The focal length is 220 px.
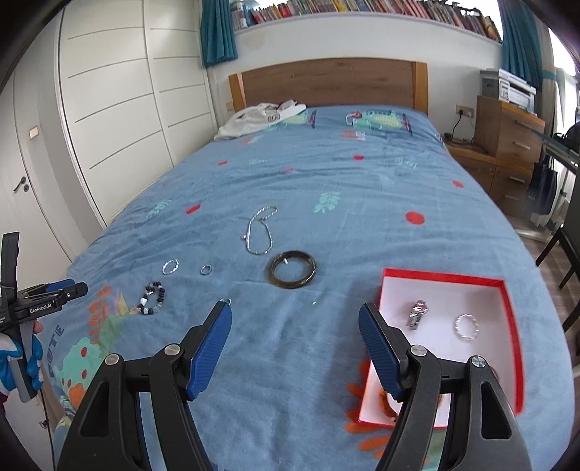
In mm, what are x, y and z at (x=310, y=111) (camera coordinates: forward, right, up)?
(1244, 93, 868)

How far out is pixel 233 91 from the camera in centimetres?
151.8

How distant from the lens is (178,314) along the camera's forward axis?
1.039 ft

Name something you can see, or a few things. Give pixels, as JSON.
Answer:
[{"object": "chain", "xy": [260, 229]}, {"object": "beaded bracelet", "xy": [152, 298]}, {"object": "dark bangle", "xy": [293, 274]}, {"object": "red box", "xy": [512, 319]}]

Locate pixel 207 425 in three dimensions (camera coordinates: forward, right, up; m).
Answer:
(0.184, -0.103, -0.209)

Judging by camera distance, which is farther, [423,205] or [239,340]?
[423,205]

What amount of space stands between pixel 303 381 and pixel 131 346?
0.939 feet

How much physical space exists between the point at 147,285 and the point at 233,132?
1.23m

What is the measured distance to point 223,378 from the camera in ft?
0.76

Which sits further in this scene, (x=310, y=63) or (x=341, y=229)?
(x=310, y=63)

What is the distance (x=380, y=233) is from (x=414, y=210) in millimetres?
135

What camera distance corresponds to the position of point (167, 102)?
1.18m

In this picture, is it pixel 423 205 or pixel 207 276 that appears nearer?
pixel 207 276

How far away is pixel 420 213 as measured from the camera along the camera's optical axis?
0.44 m

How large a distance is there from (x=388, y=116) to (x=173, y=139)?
4.844ft

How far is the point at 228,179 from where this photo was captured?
2.242 ft

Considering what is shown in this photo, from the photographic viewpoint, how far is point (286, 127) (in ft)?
3.91

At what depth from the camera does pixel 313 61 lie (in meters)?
1.23
